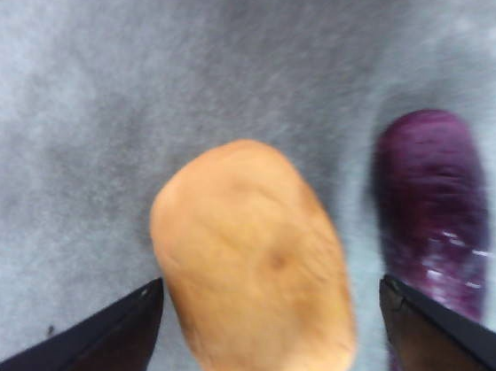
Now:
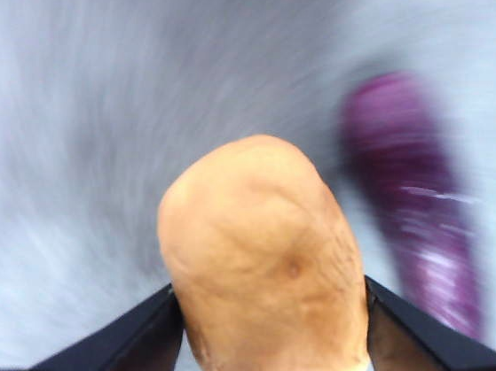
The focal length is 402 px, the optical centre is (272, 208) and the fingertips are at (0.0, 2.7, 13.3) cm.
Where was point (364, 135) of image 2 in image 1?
[395, 168]
